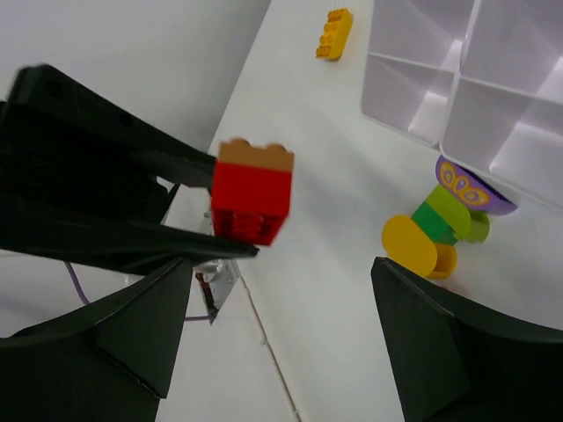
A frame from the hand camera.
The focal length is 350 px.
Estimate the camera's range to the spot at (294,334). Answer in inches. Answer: Estimated at 17.6 inches.
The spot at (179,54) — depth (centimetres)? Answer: That's 73.3 centimetres.
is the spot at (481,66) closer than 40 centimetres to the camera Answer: yes
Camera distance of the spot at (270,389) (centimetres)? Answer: 46.5 centimetres from the camera.
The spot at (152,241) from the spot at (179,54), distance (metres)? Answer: Just about 0.686 metres.
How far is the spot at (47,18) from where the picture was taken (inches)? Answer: Roughly 24.2 inches from the viewpoint.
